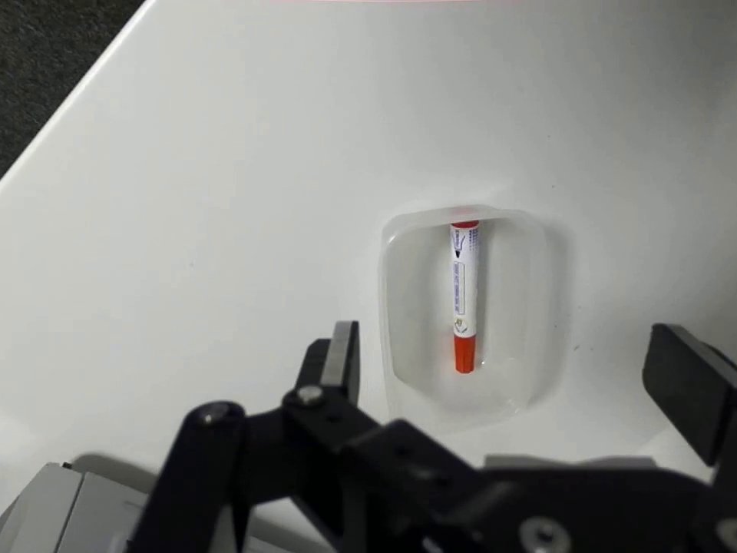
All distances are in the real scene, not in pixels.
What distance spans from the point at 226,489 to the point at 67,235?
0.296 metres

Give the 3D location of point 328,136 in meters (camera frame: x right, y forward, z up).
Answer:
(-0.024, 0.343, 0.085)

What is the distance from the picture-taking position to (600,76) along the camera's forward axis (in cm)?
36.0

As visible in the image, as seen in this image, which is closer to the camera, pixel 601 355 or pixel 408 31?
pixel 408 31

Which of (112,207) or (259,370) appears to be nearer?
(112,207)

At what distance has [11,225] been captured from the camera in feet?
1.091

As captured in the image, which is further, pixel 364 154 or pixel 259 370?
pixel 259 370

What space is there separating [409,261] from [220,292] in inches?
5.02

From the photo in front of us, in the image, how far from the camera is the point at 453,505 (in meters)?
0.082

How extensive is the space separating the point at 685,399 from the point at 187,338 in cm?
31.7

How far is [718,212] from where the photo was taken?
1.399ft

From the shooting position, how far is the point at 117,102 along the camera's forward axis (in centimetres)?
31.4

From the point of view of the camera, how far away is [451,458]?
0.301 ft

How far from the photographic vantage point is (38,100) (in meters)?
1.131

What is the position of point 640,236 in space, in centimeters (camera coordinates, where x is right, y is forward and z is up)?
(21.0, 42.1, 3.1)

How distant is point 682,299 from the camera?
458mm

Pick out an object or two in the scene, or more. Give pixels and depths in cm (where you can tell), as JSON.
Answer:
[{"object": "red-capped white marker", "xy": [465, 298], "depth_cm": 39.0}, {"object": "clear plastic container", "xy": [419, 314]}, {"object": "white counter", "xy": [243, 192], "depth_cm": 34.9}]

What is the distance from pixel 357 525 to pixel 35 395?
1.159ft
